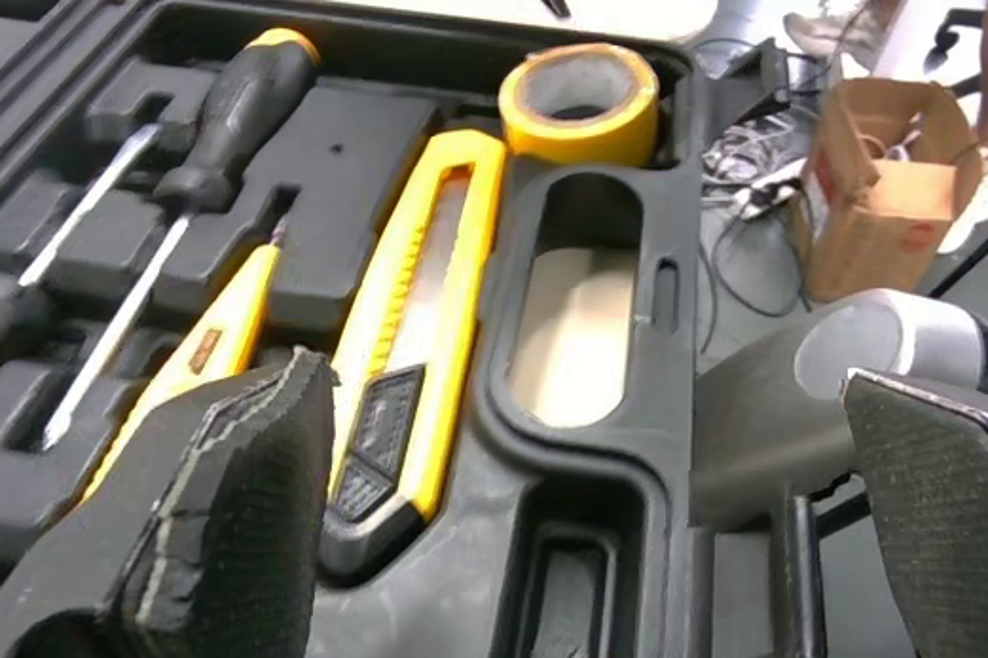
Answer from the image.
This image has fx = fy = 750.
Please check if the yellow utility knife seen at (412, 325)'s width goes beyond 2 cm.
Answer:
yes
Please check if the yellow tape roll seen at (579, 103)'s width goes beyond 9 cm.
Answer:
no
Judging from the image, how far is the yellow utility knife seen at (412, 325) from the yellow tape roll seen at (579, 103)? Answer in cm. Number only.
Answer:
9.5
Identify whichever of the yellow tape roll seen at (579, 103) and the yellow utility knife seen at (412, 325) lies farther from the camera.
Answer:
yellow tape roll
